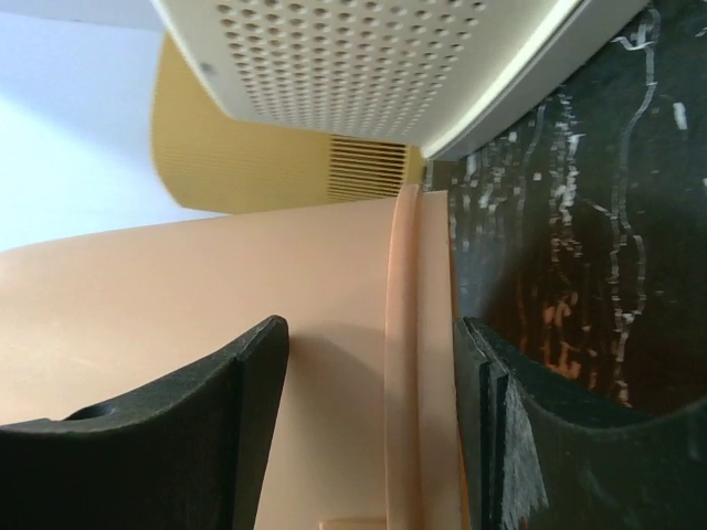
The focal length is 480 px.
[INFO] the tub wall at (147, 298) depth: 17 cm
[INFO] pixel (7, 64) camera distance: 78 cm
[INFO] farther of pixel (586, 138) and pixel (233, 427): Pixel (586, 138)
[INFO] depth reading for pixel (91, 272): 19 cm
[INFO] pixel (569, 456) depth: 5 cm
[INFO] pixel (313, 232) distance from viewpoint: 18 cm
[INFO] point-to-point distance pixel (7, 64)–pixel (91, 272): 79 cm
[INFO] camera range to pixel (481, 54): 22 cm
